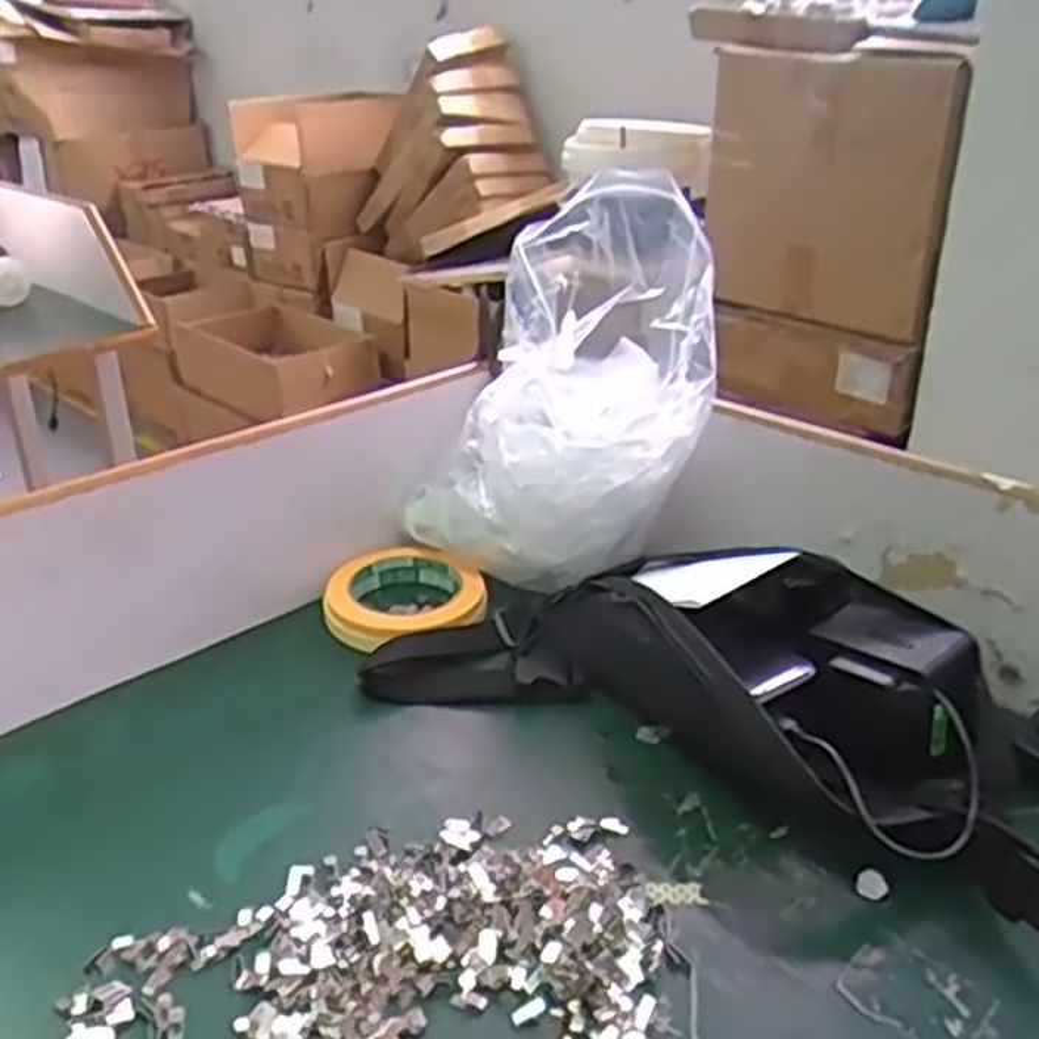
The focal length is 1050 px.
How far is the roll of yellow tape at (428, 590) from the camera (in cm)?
72.7
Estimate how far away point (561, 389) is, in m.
0.643
